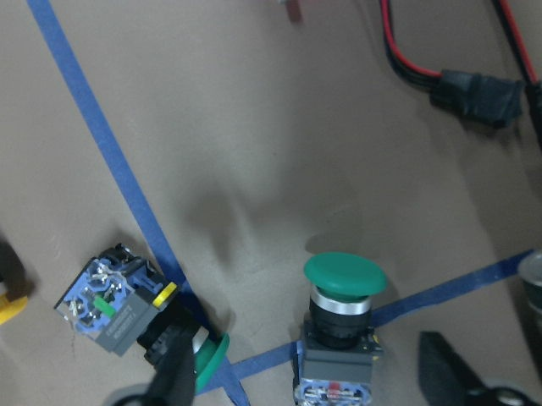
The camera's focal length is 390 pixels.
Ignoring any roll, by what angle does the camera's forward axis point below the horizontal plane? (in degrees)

about 80°

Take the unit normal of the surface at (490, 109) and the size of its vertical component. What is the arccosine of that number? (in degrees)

about 6°

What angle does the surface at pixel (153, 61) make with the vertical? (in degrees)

about 90°

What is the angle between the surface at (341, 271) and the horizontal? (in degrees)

about 76°

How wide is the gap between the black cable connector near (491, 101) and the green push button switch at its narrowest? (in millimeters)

about 79 millimetres

